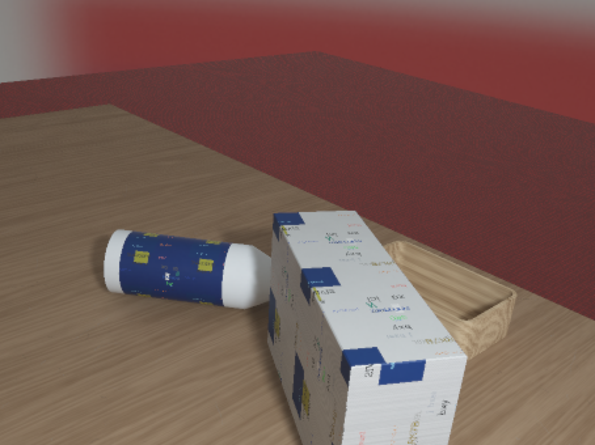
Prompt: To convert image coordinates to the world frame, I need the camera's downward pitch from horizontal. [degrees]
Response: approximately 24°

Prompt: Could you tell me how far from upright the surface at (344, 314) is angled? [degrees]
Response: approximately 90°

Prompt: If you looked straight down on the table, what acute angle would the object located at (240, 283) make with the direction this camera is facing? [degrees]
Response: approximately 83°

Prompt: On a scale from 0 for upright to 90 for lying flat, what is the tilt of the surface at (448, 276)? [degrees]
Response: approximately 0°

